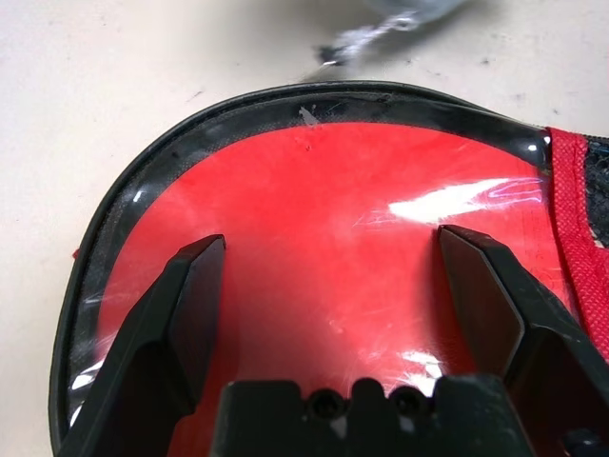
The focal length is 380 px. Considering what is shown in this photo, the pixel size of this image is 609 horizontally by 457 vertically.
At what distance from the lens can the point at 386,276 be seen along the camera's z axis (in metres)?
0.115

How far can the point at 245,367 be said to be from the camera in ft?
0.350

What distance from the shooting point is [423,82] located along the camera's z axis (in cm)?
16.2

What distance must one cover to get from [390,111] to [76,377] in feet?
0.435

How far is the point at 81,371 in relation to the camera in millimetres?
105

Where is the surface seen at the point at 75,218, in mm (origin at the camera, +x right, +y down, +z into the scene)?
(-82, -4, 134)

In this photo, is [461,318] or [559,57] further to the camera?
[559,57]

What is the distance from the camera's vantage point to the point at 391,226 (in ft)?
0.399

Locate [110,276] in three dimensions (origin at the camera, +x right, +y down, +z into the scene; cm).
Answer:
(-5.9, 1.4, 11.5)

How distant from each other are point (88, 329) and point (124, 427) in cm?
5.4

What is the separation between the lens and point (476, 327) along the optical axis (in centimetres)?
9.4

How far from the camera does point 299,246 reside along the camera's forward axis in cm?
11.9

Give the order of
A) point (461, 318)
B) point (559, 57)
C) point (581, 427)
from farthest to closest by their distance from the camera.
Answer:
1. point (559, 57)
2. point (461, 318)
3. point (581, 427)

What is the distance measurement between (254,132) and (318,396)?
98mm

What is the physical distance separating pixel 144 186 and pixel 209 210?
2.5 cm

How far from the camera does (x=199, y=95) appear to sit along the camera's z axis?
0.157 metres

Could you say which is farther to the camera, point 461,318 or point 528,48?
point 528,48

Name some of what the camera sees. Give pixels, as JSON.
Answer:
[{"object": "clear panel", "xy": [324, 208]}]
